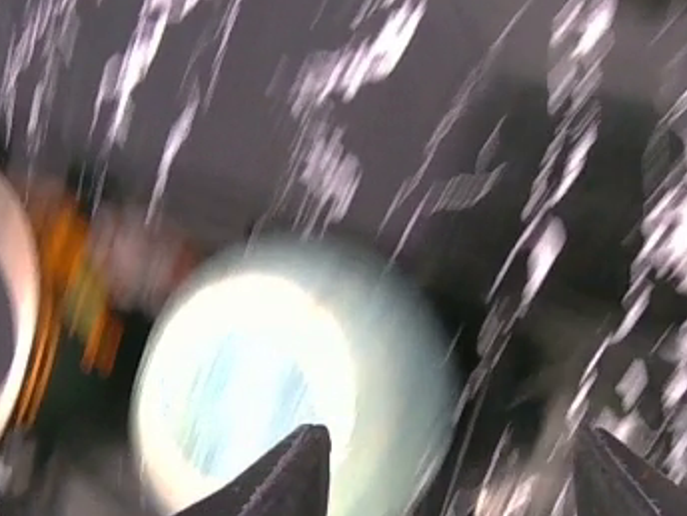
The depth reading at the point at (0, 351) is 25.5 centimeters.
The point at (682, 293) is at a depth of 29.8 centimeters.
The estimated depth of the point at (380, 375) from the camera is 24.8 centimeters.
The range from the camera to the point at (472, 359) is 33.1 centimeters.
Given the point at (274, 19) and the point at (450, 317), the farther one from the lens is the point at (274, 19).
